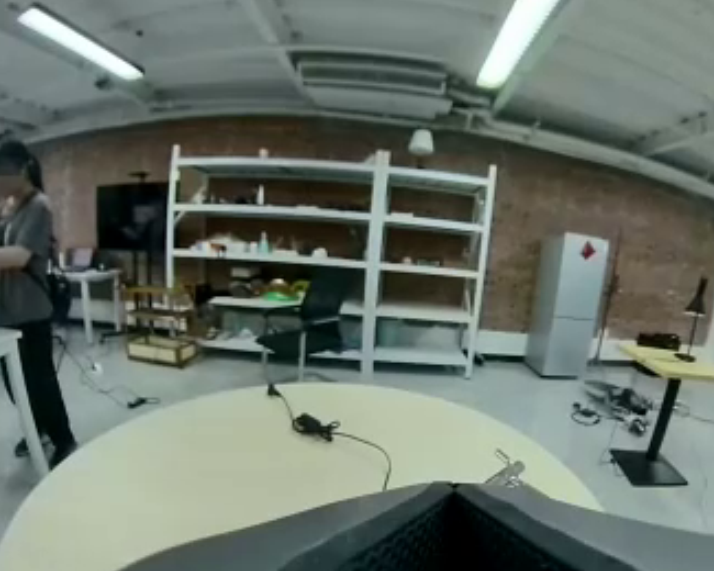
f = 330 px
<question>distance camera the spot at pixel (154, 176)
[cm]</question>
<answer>Its depth is about 362.1cm.</answer>
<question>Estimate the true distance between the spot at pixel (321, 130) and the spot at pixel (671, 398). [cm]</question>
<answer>Close to 374.6cm.</answer>
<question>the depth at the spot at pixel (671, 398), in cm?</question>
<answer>123.2cm, roughly.</answer>
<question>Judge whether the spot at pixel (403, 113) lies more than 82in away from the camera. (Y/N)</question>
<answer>Y</answer>
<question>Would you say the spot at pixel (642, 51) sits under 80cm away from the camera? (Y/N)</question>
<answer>N</answer>
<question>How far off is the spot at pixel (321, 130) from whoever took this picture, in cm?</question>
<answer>I'd say 341.1cm.</answer>
